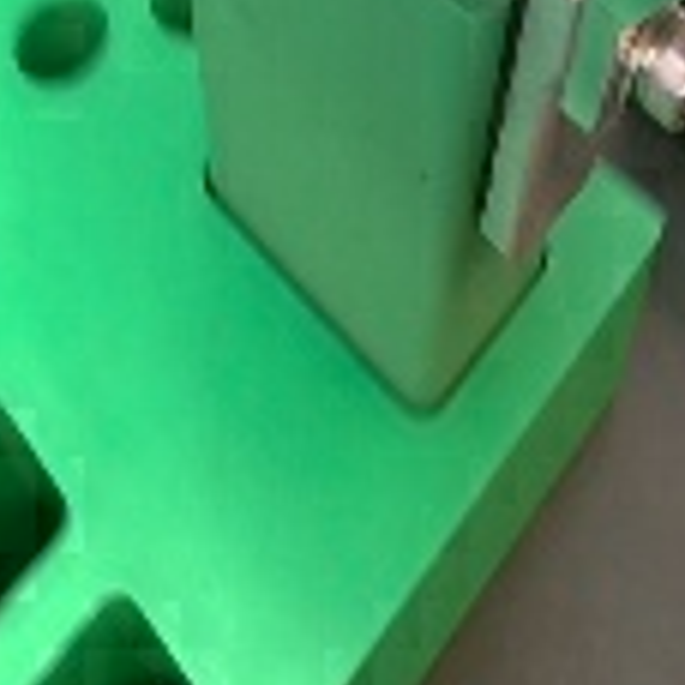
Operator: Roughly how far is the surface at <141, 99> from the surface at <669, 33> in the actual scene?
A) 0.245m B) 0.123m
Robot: B
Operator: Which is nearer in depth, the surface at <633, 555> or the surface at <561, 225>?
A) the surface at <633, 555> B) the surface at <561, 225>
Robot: B
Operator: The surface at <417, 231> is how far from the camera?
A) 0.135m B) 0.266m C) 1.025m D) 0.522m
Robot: A
